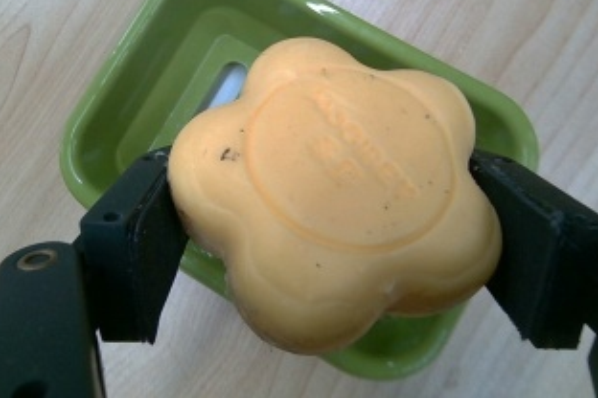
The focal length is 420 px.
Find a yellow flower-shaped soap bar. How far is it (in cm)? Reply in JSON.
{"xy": [330, 198], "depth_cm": 6.4}
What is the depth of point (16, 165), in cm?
16.3
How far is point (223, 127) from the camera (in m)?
0.070
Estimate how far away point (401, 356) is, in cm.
11.1
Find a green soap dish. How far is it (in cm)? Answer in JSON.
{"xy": [223, 8], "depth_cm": 13.8}
